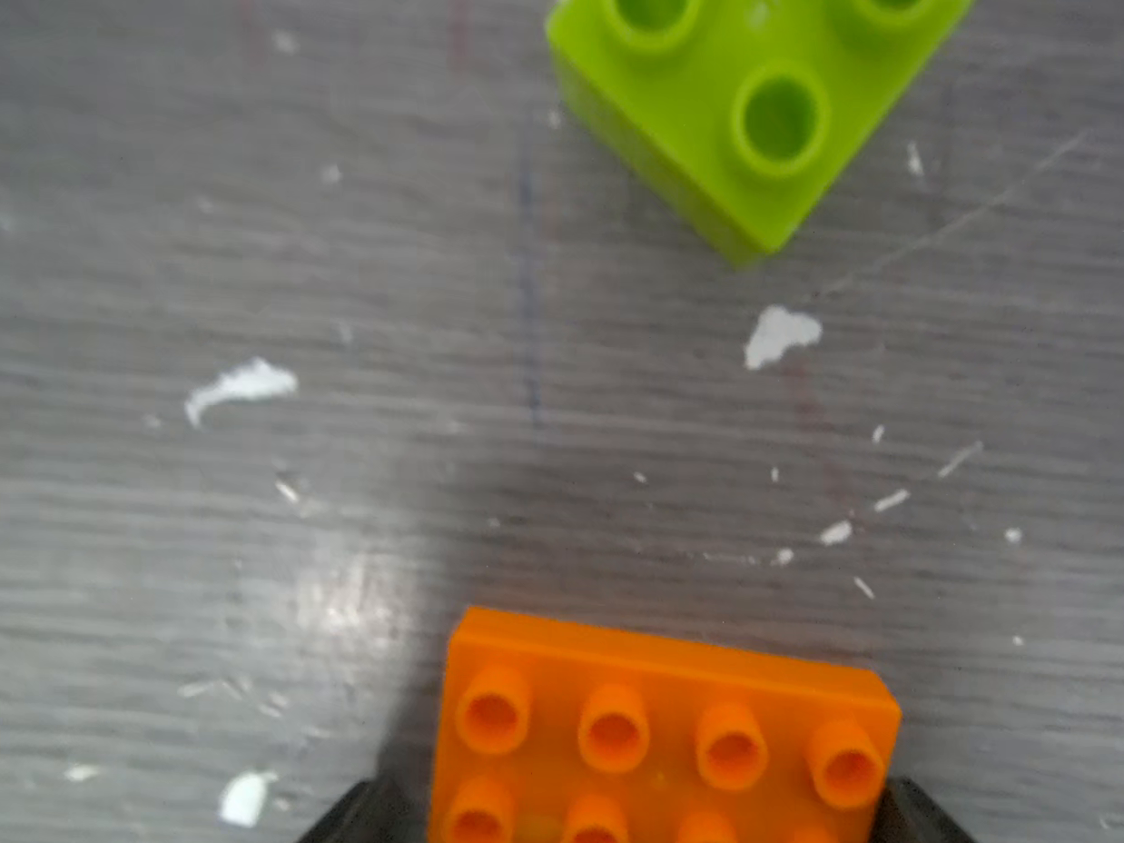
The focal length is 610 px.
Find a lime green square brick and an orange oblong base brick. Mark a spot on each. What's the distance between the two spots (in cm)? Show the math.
Lime green square brick: at (742, 34), depth ≈ 5.9 cm
Orange oblong base brick: at (693, 764), depth ≈ 8.2 cm
Offset in the image plane ≈ 7.6 cm
Depth offset = 8.2 - 5.9 = 2.3 cm
Distance = √(offset in the image plane² + depth offset²) = √(7.6² + 2.3²) = 7.9 cm
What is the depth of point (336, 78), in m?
0.08
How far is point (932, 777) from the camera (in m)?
0.10
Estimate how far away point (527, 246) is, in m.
0.08
